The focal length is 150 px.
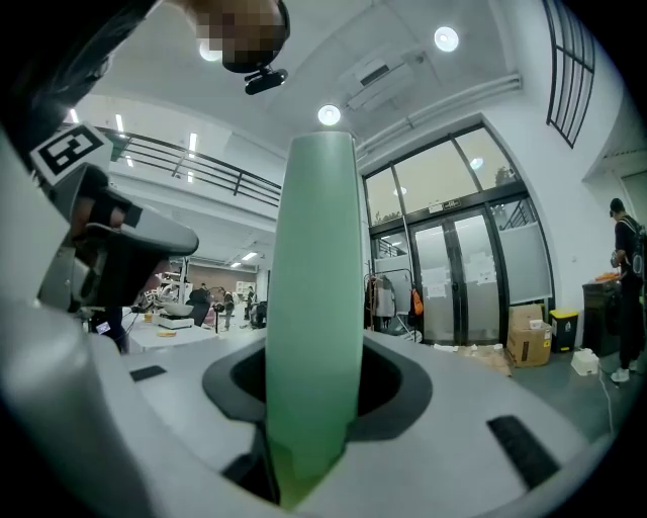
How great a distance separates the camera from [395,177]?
3329 millimetres

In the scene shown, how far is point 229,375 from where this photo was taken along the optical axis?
0.210 ft

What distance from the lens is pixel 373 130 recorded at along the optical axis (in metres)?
3.419

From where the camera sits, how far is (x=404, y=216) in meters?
2.976

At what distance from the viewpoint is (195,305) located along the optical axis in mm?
1335

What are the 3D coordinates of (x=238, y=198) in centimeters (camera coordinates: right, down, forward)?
(-154.2, -102.4, 248.3)

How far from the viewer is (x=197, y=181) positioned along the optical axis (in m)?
2.276

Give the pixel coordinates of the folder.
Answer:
[315,303]

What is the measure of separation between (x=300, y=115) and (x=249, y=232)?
3347 mm

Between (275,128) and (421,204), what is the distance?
415.4 cm

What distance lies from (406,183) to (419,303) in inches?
104.51

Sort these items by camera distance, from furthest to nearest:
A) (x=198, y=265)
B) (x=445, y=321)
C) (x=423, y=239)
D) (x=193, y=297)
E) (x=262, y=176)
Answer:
(x=198, y=265) → (x=262, y=176) → (x=423, y=239) → (x=445, y=321) → (x=193, y=297)

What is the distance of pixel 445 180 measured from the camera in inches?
96.39

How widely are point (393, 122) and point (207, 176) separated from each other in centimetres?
467.2

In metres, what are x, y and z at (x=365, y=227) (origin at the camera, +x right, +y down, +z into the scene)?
(1.017, -0.660, 3.507)

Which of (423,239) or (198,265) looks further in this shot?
(198,265)

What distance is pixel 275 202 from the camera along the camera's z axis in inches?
132.10
